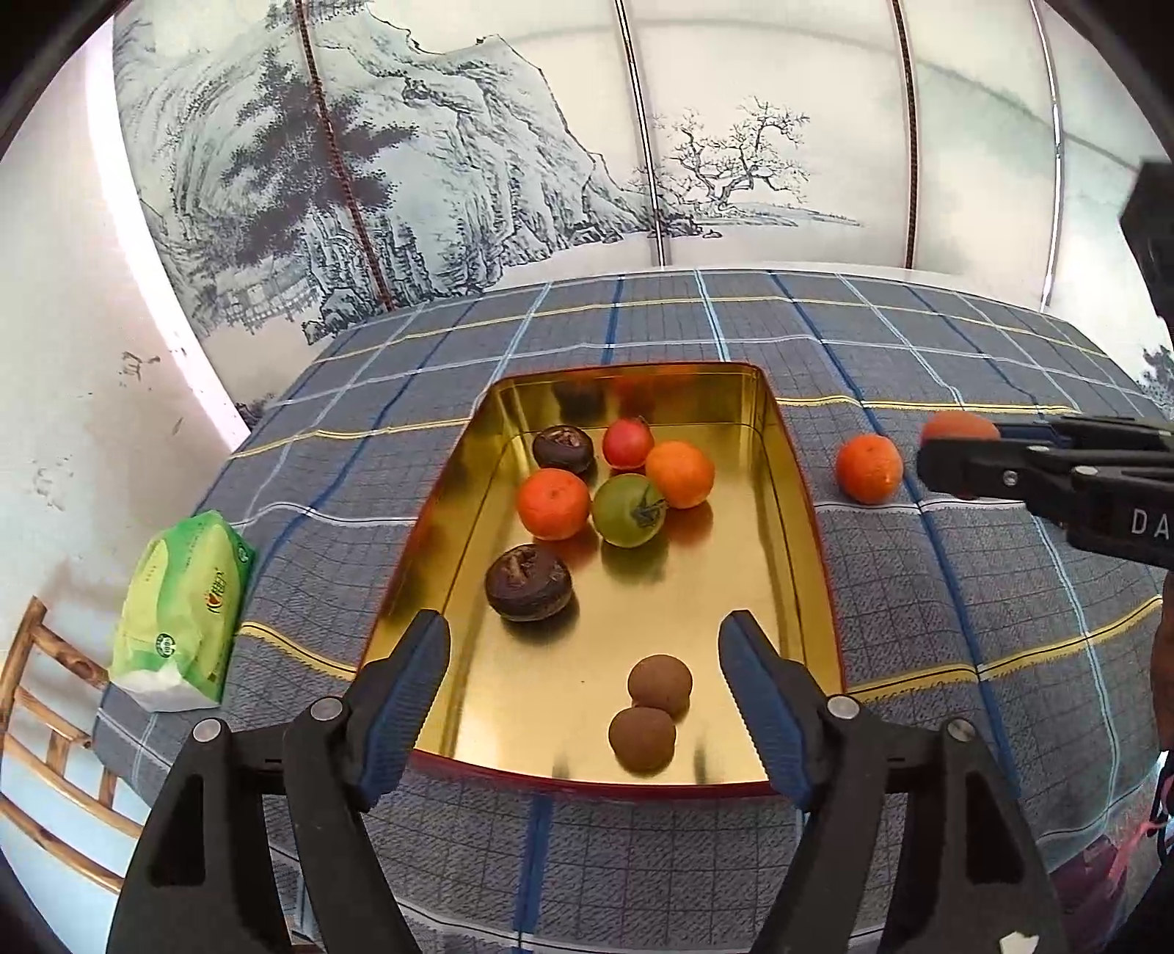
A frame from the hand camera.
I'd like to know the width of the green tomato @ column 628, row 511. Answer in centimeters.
Around 3.6cm.

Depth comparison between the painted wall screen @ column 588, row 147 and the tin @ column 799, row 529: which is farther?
The painted wall screen.

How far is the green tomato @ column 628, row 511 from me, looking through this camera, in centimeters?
Around 21.6cm.

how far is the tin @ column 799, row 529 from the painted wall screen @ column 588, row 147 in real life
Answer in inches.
Around 27.0in.

